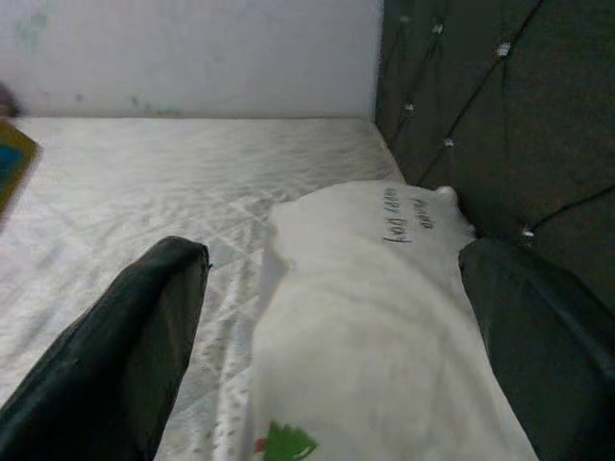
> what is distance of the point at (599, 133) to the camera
It's roughly 35.4 cm from the lens.
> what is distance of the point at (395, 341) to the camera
It's roughly 34.3 cm from the lens.
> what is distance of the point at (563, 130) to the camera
It's roughly 39.9 cm from the lens.
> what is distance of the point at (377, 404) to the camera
It's roughly 30.3 cm from the lens.
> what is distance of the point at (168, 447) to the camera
It's roughly 42.7 cm from the lens.
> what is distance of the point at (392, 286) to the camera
It's roughly 39.5 cm from the lens.
